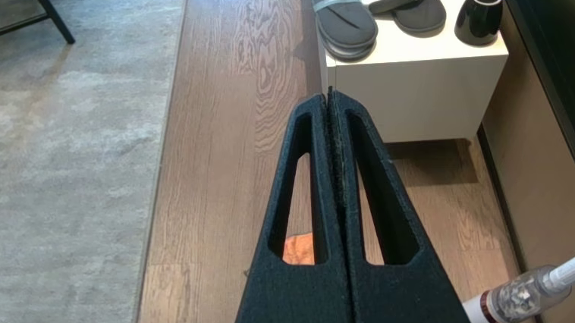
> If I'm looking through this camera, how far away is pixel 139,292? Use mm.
1185 millimeters
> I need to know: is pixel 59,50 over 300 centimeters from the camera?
Nope
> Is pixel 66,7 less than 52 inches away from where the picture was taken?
Nope
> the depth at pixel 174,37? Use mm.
1666 millimeters
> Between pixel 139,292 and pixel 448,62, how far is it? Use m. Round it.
0.88 meters
